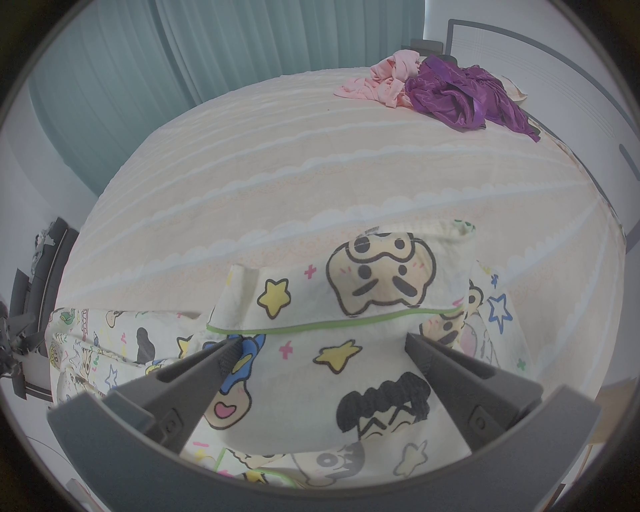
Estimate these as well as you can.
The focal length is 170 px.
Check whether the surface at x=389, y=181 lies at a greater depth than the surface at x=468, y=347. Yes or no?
Yes.

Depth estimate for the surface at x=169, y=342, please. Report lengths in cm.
9.3 cm, roughly.

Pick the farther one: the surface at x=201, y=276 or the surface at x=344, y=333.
The surface at x=201, y=276 lies farther out.

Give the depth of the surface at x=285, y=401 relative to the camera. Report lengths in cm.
It's 7.3 cm away.

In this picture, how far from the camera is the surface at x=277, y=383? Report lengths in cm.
About 7.8 cm.

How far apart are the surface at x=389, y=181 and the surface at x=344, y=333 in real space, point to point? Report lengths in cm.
Looks like 12.8 cm.

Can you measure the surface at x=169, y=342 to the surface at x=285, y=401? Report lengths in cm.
My estimate is 9.5 cm.

